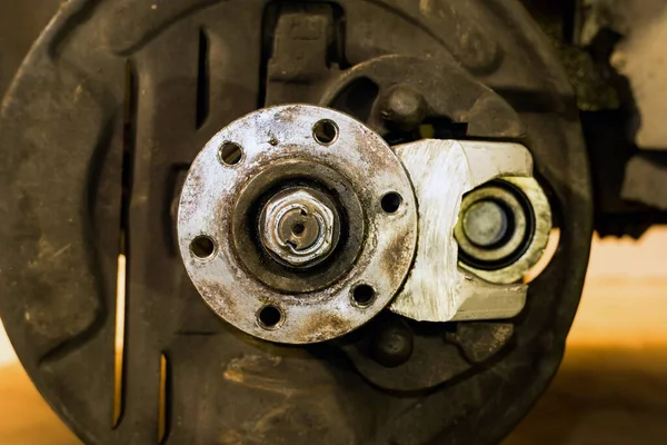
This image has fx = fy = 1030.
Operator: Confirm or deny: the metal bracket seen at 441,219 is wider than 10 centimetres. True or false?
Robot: False
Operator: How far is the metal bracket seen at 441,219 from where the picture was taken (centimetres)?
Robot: 61.1 centimetres
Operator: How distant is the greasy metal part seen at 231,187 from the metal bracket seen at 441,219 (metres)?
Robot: 0.125 metres
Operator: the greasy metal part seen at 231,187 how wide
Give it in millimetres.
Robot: 140 millimetres
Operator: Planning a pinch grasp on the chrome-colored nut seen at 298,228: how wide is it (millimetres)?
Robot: 46 millimetres
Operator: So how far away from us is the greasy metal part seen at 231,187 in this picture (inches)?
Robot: 23.8 inches
